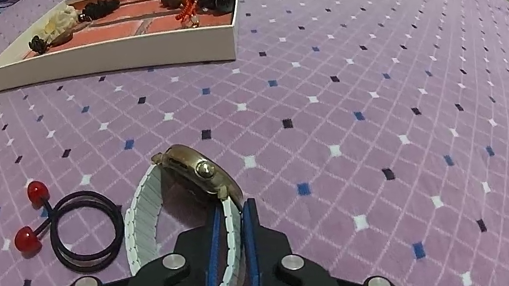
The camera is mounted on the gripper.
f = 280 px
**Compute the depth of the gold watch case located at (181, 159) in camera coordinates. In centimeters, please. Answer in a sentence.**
Seen from the camera, the gold watch case located at (181, 159) lies at a depth of 12.0 cm.

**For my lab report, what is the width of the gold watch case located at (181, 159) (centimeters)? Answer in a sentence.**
For the gold watch case located at (181, 159), the width is 1.3 cm.

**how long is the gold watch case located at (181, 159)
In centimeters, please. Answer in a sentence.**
From one end to the other, the gold watch case located at (181, 159) is roughly 4.0 cm.

